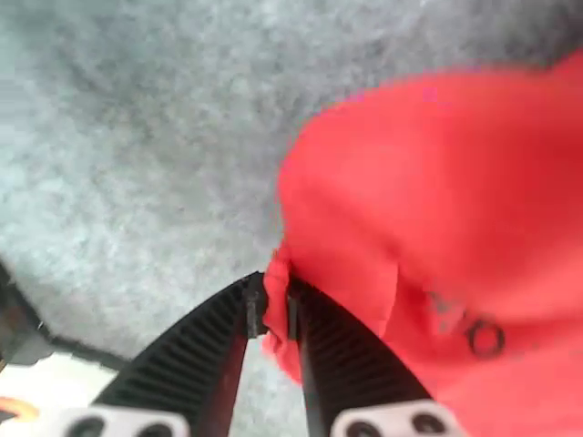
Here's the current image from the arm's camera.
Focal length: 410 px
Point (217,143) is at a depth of one hundred twenty millimetres.
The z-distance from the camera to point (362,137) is one hundred four millimetres.
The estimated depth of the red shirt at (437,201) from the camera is one hundred six millimetres.
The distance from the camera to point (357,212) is one hundred thirteen millimetres.
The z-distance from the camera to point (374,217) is one hundred thirteen millimetres.
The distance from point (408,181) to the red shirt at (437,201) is nine millimetres.
